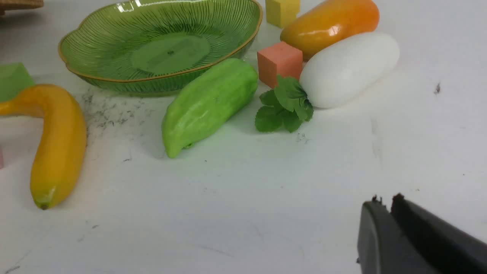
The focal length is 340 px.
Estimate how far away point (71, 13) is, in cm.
61.2
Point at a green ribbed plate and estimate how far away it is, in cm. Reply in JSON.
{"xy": [146, 44], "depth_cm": 48.2}
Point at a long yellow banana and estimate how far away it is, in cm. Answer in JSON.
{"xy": [44, 101], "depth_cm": 34.3}
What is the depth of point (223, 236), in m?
0.251
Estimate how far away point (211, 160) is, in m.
0.309
